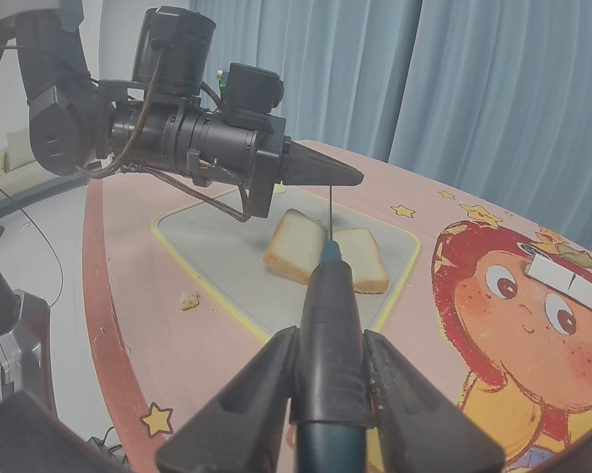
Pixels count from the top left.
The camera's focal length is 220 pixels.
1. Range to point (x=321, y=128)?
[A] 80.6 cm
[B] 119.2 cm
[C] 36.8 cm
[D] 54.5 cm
[B] 119.2 cm
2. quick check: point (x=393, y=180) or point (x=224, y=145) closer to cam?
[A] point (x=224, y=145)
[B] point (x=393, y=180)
[A] point (x=224, y=145)
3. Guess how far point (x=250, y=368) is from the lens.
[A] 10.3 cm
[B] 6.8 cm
[B] 6.8 cm
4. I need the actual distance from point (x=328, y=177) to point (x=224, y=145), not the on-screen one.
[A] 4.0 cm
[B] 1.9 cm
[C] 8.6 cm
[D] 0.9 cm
[C] 8.6 cm
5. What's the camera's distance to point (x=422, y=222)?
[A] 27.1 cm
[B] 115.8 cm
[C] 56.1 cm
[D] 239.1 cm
[A] 27.1 cm
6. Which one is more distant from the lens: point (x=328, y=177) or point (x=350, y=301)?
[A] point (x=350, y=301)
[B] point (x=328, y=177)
[B] point (x=328, y=177)
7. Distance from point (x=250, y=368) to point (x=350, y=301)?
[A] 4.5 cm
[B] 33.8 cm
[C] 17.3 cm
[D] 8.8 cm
[A] 4.5 cm
